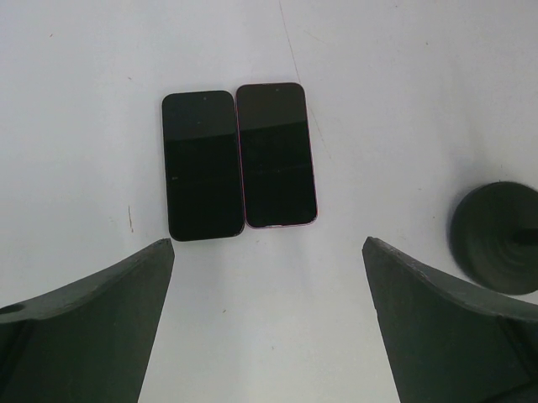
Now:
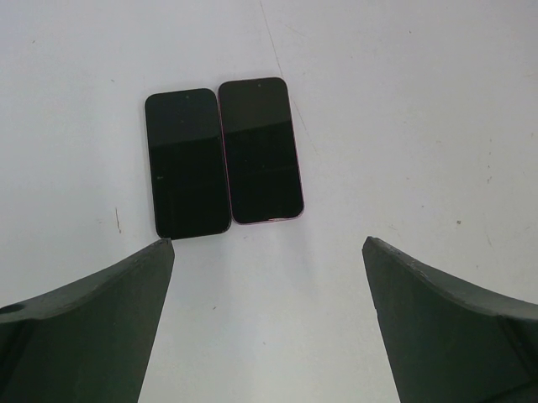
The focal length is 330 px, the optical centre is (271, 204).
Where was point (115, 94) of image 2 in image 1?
[132, 92]
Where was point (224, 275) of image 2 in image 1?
[235, 279]
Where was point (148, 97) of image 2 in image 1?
[165, 97]
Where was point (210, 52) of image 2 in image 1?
[229, 54]
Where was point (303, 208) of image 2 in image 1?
[316, 215]
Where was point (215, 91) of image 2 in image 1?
[233, 93]
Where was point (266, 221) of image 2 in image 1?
[279, 226]
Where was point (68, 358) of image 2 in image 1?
on the gripper
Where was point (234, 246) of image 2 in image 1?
[246, 250]
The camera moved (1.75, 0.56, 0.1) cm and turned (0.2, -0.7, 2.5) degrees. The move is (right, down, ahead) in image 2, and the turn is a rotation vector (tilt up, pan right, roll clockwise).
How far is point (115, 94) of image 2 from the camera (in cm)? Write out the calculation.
In image 1: (132, 92)
Lens distortion: small
Without the rotation = (132, 92) rotated by (-0.2, 0.7, -2.5) degrees = (132, 100)
Shift in x = 132 − 115 = 17 px
Pixels from centre = 132 − 271 = -139 px
Depth = (focal length × move right − pixels from centre × move ahead) / shift = (330 × 1.75 − (-139) × 0.1) / 17 = (577.5 − (-13.9)) / 17 = 591.4 / 17 = 34.8 cm
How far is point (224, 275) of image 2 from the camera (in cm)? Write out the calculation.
In image 1: (235, 279)
Lens distortion: small
Without the rotation = (235, 279) rotated by (-0.2, 0.7, -2.5) degrees = (242, 282)
Shift in x = 242 − 224 = 18 px
Pixels from centre = 242 − 271 = -29 px
Depth = (focal length × move right − pixels from centre × move ahead) / shift = (330 × 1.75 − (-29) × 0.1) / 18 = (577.5 − (-2.9)) / 18 = 580.4 / 18 = 32.2 cm
